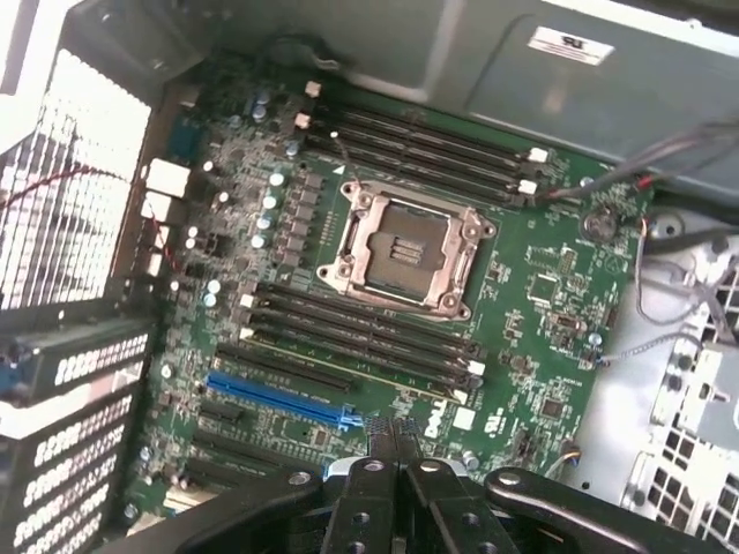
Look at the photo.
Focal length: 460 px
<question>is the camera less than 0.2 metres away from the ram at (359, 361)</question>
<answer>no</answer>
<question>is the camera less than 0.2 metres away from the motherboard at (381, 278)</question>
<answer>no</answer>
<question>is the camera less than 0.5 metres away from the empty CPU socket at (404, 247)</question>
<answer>yes</answer>
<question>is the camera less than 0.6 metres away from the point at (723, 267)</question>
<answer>yes</answer>
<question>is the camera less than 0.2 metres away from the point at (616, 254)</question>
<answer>no</answer>
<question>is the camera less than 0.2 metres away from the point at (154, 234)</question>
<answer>no</answer>
